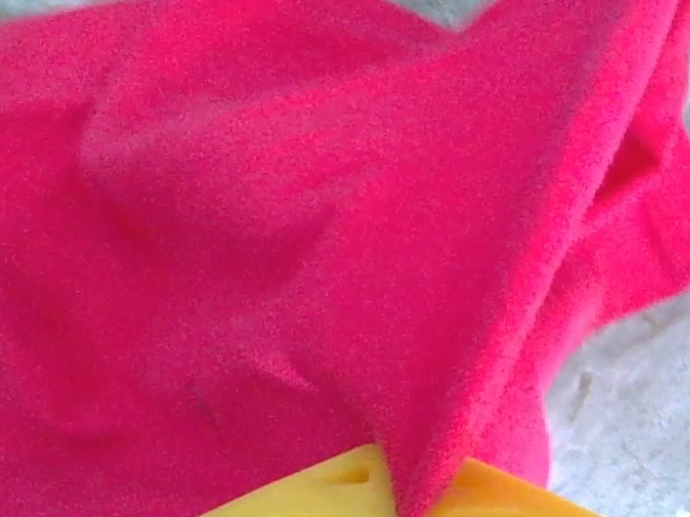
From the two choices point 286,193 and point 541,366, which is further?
point 541,366

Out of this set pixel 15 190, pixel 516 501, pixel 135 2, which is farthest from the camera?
pixel 135 2

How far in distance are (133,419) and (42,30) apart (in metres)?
0.19

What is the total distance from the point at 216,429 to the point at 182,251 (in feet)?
0.23

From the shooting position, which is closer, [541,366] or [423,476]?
[423,476]

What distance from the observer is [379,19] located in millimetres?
324

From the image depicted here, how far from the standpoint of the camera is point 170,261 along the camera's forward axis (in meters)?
0.27

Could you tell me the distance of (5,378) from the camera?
0.834ft

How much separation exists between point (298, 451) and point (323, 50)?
0.19m

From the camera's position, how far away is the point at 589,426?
0.28 m

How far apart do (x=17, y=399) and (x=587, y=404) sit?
234mm

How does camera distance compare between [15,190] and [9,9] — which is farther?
[9,9]

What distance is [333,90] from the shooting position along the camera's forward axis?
274 millimetres

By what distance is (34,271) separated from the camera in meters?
0.27

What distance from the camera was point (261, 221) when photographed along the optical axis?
0.24 metres

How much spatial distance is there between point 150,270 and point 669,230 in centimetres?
23.5

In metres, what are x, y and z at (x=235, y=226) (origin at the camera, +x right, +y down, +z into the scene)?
(-0.041, -0.012, 0.248)

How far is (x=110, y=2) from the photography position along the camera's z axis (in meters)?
0.32

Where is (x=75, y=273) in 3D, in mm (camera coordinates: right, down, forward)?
(-108, 6, 271)

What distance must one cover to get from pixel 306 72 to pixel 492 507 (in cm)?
26.3

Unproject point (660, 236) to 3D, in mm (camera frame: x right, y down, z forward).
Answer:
(150, -10, 298)

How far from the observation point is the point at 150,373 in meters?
0.25

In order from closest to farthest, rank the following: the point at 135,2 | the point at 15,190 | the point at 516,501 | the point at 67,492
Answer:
the point at 516,501 → the point at 67,492 → the point at 15,190 → the point at 135,2
